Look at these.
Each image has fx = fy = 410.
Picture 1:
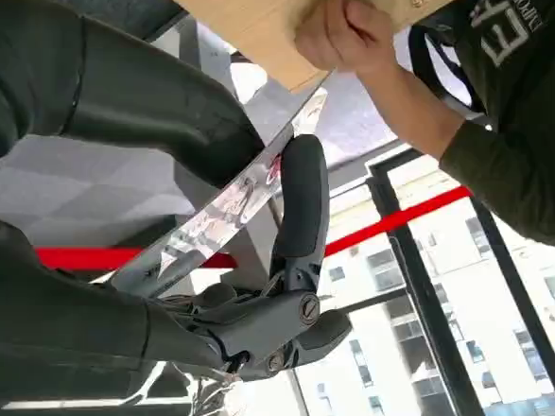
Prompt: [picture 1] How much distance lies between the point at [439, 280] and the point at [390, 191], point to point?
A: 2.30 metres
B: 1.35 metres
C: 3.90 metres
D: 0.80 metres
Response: D

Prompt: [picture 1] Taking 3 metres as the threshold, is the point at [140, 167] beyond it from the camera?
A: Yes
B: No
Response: B

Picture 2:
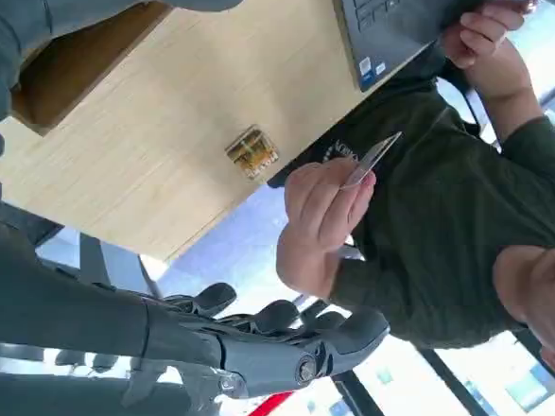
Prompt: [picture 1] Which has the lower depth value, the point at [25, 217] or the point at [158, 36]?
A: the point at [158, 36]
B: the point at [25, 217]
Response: A

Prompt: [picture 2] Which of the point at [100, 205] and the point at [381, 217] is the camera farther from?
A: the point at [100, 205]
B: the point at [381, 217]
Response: B

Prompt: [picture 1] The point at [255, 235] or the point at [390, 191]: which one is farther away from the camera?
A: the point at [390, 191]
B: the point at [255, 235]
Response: A

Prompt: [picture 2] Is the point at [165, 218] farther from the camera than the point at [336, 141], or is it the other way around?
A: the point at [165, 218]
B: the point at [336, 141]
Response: B

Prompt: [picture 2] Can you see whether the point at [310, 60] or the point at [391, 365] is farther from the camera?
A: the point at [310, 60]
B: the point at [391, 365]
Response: B

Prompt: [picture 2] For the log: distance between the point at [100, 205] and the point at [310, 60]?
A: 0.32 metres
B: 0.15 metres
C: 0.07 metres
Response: A

